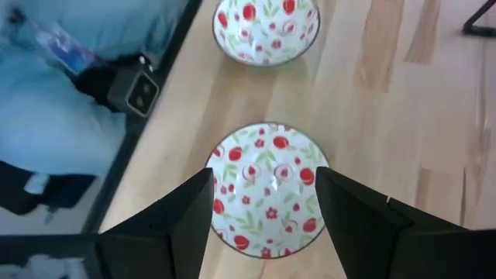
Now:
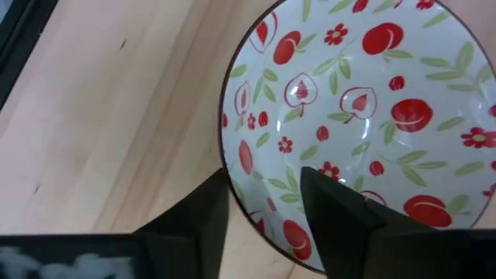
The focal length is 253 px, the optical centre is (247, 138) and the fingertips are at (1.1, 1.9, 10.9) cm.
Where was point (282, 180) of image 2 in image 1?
[243, 218]
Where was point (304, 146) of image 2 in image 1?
[257, 200]
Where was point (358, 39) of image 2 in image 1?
[271, 143]
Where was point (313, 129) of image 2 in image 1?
[261, 190]
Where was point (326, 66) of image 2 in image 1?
[261, 156]
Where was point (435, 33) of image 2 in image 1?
[297, 139]
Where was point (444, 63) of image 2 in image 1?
[308, 151]
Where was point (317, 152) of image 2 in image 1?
[264, 202]
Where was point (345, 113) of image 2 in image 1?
[278, 179]
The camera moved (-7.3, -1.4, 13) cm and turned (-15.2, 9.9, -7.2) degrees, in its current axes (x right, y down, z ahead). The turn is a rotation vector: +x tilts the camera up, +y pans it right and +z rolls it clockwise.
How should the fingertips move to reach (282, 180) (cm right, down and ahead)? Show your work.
In image 1: (243, 218)
Lens distortion: small
Corrected for the turn = (243, 218) rotated by (15.2, -9.9, 7.2) degrees = (194, 145)
Disparity in x = 194 − 282 = -88 px
Pixels from centre = 194 − 247 = -53 px
Depth = (focal length × move right − pixels from centre × move ahead) ÷ disparity = (253 × (-7.3) − (-53) × 13) ÷ (-88) = (-1846.9 − (-689)) ÷ (-88) = -1157.9 ÷ (-88) = 13.2 cm
Right of the camera = (x − centre x) × depth ÷ focal length = (282 − 247) × 13.2 ÷ 253 = 1.8 cm
Down from the camera = (y − centre y) × depth ÷ focal length = (180 − 138) × 13.2 ÷ 253 = 2.2 cm
Offset = (right, down, depth) − fingertips = (1.8, 2.2, 13.2) − (1.1, 1.9, 10.9) = (0.7, 0.3, 2.3) cm
Would closing now pinch that exact spot? no
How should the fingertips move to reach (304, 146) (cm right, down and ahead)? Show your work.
In image 1: (257, 200)
Lens distortion: small
Corrected for the turn = (257, 200) rotated by (15.2, -9.9, 7.2) degrees = (210, 130)
Disparity in x = 210 − 304 = -94 px
Pixels from centre = 210 − 247 = -37 px
Depth = (focal length × move right − pixels from centre × move ahead) ÷ disparity = (253 × (-7.3) − (-37) × 13) ÷ (-94) = (-1846.9 − (-481)) ÷ (-94) = -1365.9 ÷ (-94) = 14.5 cm
Right of the camera = (x − centre x) × depth ÷ focal length = (304 − 247) × 14.5 ÷ 253 = 3.3 cm
Down from the camera = (y − centre y) × depth ÷ focal length = (146 − 138) × 14.5 ÷ 253 = 0.5 cm
Offset = (right, down, depth) − fingertips = (3.3, 0.5, 14.5) − (1.1, 1.9, 10.9) = (2.2, -1.4, 3.6) cm
Would closing now pinch that exact spot? no
